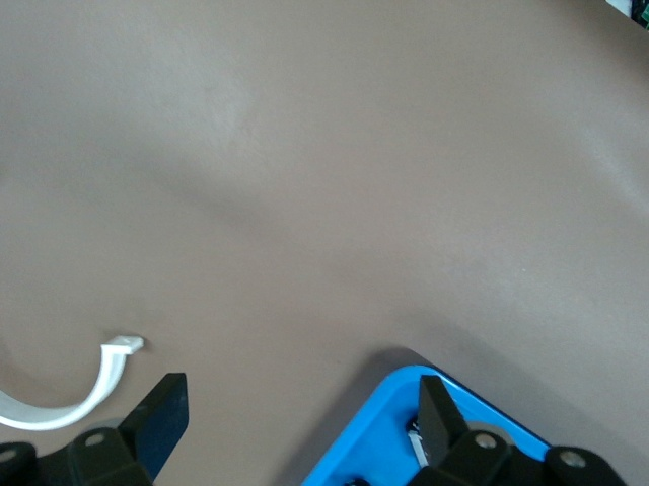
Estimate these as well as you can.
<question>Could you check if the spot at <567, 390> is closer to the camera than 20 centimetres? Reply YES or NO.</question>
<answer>NO</answer>
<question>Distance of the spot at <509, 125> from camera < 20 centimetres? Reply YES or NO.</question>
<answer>NO</answer>
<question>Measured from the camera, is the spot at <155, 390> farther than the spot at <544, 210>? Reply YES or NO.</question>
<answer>NO</answer>
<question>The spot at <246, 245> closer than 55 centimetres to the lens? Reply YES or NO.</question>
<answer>YES</answer>
